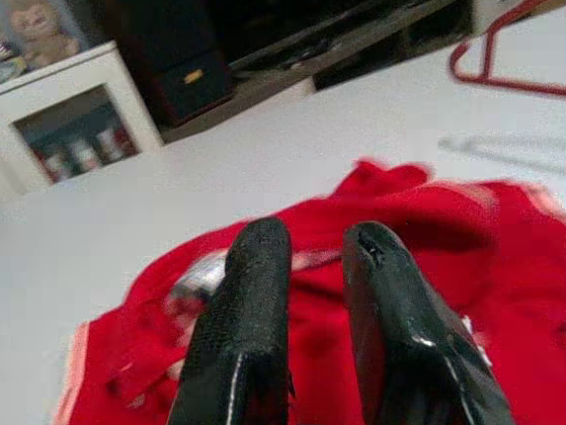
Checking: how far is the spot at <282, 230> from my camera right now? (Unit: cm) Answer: 9.0 cm
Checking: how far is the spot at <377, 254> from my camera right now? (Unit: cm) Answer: 7.6 cm
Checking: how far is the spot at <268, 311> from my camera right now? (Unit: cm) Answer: 6.5 cm
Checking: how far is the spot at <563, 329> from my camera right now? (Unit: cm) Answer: 18.2 cm
